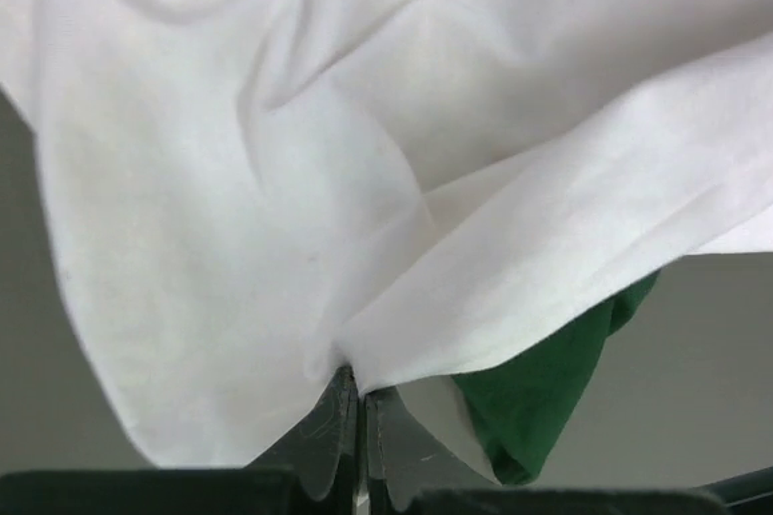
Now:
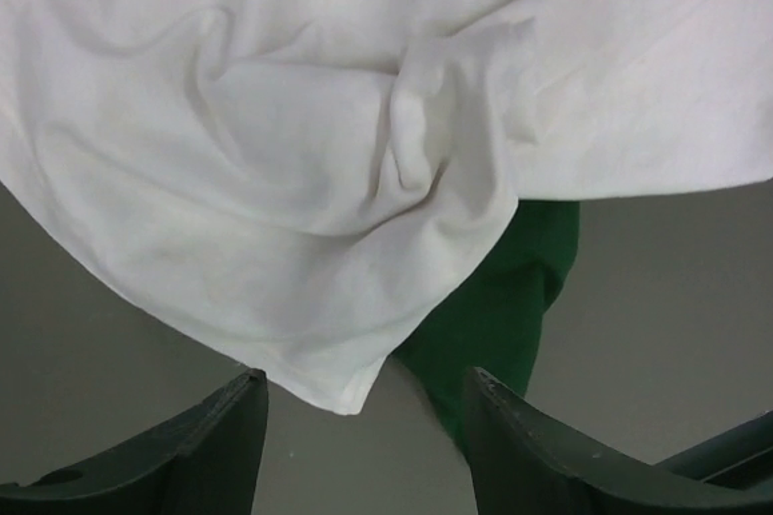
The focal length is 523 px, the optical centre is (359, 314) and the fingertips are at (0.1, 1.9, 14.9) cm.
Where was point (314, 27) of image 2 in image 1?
[412, 10]
